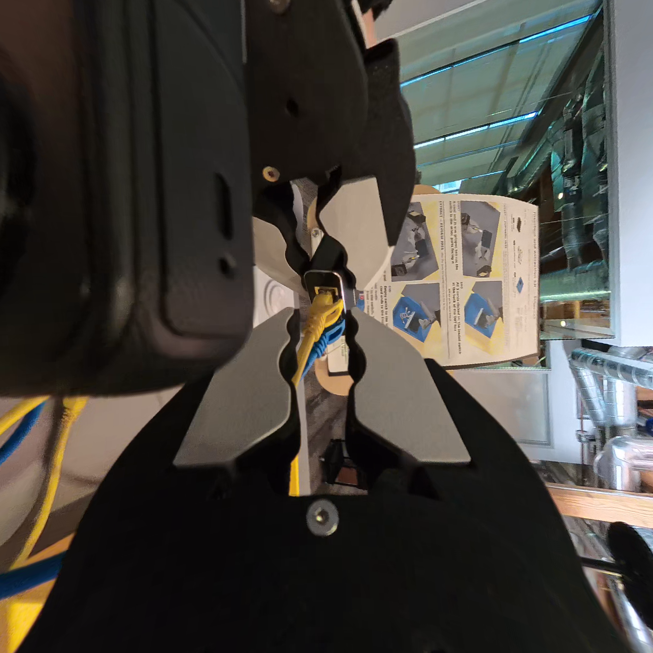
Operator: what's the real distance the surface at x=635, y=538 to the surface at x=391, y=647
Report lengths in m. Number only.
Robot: 2.19
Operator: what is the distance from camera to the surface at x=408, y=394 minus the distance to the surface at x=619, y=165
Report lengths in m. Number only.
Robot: -1.98
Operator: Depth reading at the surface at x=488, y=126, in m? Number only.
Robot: 4.51
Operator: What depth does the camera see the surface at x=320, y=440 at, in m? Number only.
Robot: 2.61
